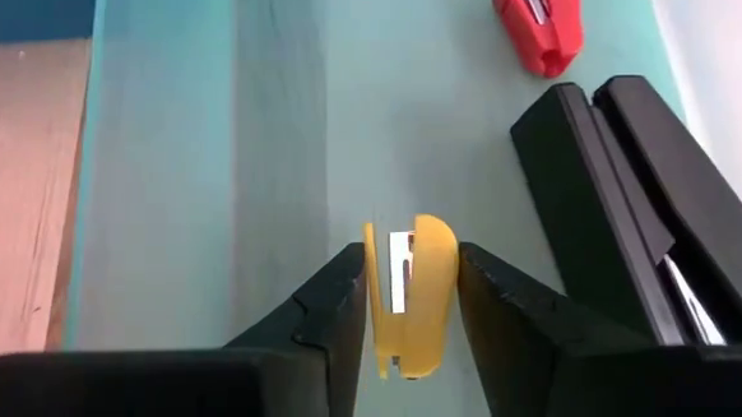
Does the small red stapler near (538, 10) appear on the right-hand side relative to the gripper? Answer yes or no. Yes.
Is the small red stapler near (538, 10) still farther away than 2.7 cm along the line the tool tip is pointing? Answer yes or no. Yes.
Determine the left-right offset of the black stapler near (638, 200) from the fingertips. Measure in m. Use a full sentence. The side-to-side move that centers the gripper on the black stapler near (638, 200) is 0.064 m right.
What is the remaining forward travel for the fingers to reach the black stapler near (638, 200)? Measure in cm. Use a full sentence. The forward offset of the black stapler near (638, 200) from the gripper's fingertips along the approach axis is 1.3 cm.
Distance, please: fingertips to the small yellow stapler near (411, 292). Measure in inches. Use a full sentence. From the fingertips, the distance to the small yellow stapler near (411, 292) comes to 0.5 in.
